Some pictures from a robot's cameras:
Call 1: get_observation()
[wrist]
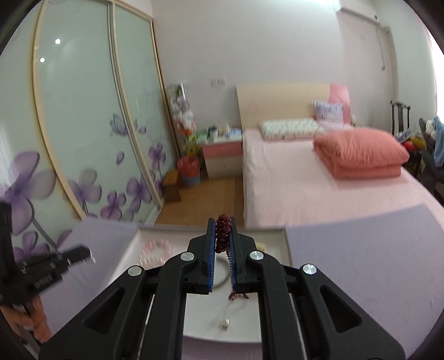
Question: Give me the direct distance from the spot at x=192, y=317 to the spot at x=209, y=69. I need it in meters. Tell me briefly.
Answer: Around 2.18 m, point to point.

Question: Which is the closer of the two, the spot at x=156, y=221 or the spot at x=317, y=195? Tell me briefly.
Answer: The spot at x=317, y=195 is the nearer one.

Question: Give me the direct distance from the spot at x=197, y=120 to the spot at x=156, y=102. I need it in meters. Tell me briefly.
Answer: Roughly 0.59 m.

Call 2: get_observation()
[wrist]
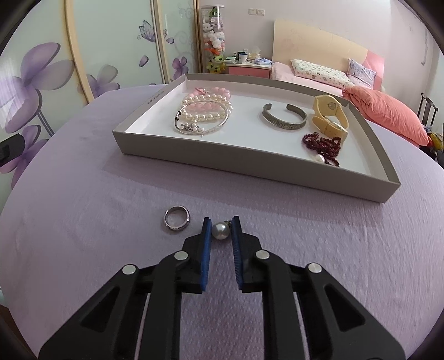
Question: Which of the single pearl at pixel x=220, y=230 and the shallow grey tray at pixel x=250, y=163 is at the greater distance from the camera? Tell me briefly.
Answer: The shallow grey tray is deeper.

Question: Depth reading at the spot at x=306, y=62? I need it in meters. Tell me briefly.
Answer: Maybe 1.36 m.

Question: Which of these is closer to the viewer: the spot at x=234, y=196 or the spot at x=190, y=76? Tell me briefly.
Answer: It looks like the spot at x=234, y=196 is nearer.

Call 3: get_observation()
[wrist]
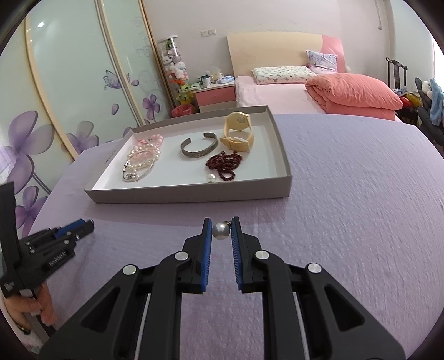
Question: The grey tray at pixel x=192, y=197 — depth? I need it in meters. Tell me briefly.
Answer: That's 0.20 m.

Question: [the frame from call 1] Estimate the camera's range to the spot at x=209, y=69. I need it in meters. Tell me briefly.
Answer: 1.75 m.

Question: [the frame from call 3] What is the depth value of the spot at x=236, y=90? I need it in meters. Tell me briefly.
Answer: Around 1.67 m.

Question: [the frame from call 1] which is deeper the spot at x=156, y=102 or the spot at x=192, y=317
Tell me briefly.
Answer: The spot at x=156, y=102.

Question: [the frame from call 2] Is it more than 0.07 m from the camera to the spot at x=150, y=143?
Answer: Yes

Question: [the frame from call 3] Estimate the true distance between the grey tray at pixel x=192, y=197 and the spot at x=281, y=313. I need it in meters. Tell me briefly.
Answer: That's roughly 0.17 m.

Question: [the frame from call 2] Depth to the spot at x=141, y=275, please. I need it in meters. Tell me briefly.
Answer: Looks like 0.07 m.

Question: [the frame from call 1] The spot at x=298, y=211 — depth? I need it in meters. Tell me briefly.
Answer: Looks like 0.77 m.

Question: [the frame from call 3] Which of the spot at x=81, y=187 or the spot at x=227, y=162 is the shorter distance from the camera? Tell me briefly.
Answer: Should be the spot at x=227, y=162.

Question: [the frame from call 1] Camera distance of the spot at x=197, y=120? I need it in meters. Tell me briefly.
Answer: Its depth is about 2.08 m.

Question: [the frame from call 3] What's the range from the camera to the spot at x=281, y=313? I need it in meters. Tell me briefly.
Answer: That's 0.04 m.

